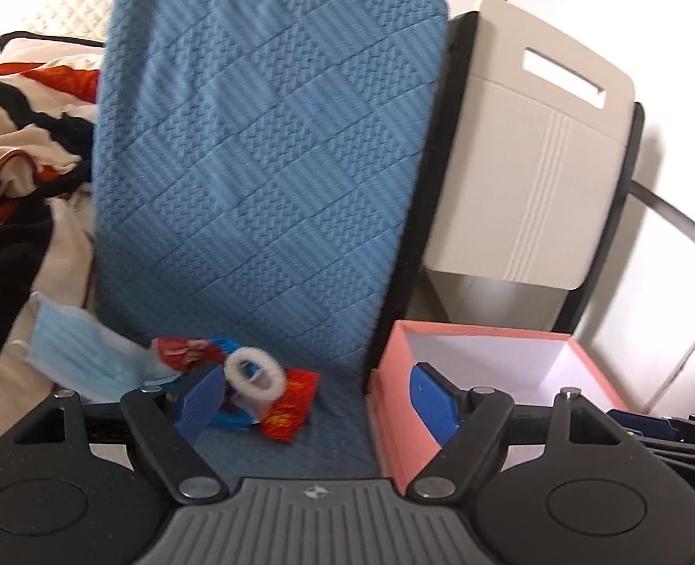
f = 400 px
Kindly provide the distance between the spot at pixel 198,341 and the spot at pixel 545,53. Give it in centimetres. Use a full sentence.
The direct distance between the spot at pixel 198,341 and the spot at pixel 545,53 works out to 52.5 centimetres.
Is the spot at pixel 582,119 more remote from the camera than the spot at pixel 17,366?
yes
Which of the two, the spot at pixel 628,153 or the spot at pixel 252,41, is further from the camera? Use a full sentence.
Of the spot at pixel 628,153 and the spot at pixel 252,41, the more distant from the viewpoint is the spot at pixel 628,153.
